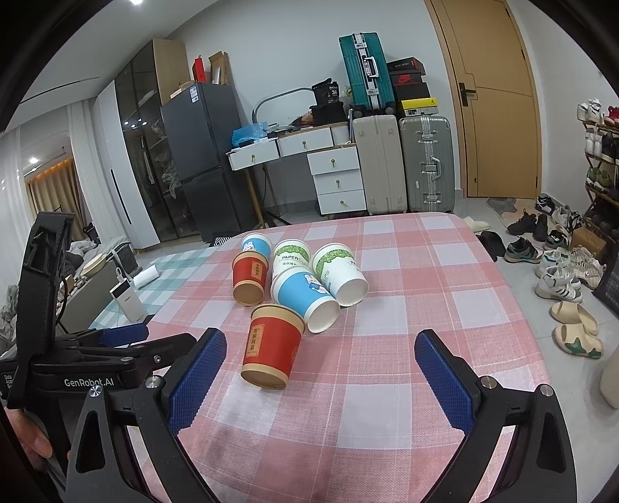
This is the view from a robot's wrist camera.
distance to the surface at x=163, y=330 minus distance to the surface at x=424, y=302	0.08 meters
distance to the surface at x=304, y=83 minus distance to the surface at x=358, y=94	0.33 meters
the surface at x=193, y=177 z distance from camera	1.93 meters
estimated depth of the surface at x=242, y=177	2.05 meters
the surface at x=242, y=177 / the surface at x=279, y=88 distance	0.94 meters
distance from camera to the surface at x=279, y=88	1.73 meters
